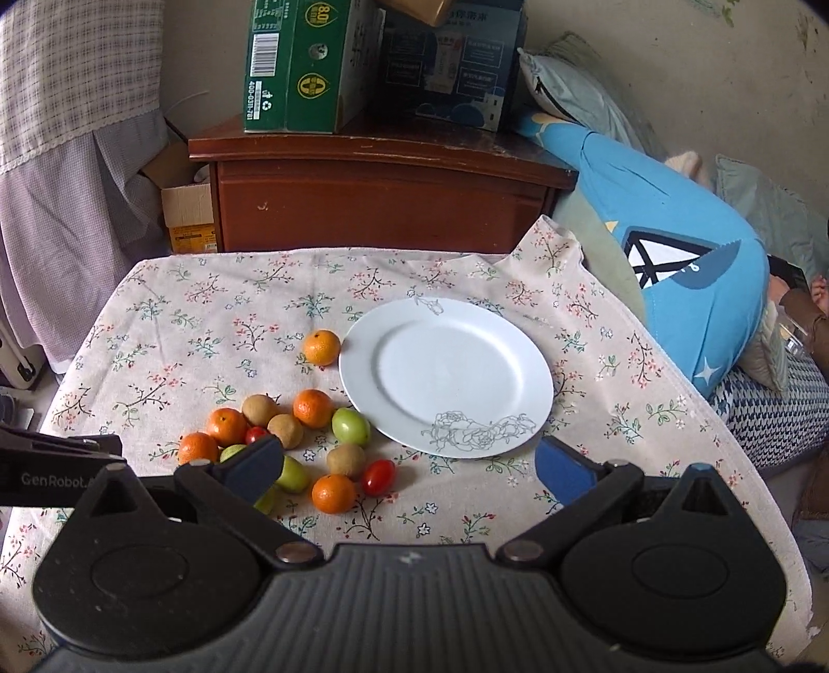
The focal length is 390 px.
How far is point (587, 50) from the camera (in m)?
0.56
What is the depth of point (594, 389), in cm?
38.0
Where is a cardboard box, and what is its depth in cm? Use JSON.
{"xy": [312, 55], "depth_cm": 31.6}
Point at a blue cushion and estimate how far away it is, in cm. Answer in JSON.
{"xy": [703, 311], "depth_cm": 25.1}
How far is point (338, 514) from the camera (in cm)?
24.8
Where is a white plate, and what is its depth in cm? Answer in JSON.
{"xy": [441, 375], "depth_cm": 36.2}
